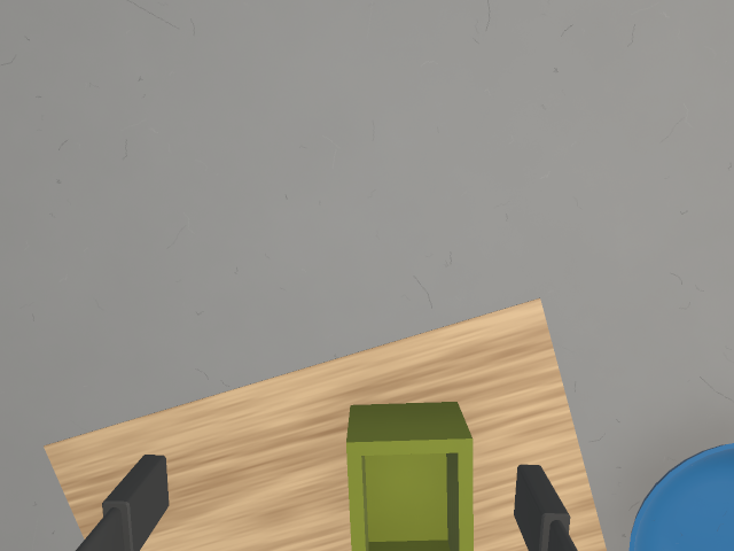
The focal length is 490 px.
The tray @ <410, 484> lies at a distance from the surface at <223, 114> of about 24.9 cm.
In this image, the depth of the bowl @ <689, 506> is roughly 30.4 cm.
The tray @ <410, 484> sits 30.5 cm from the camera.
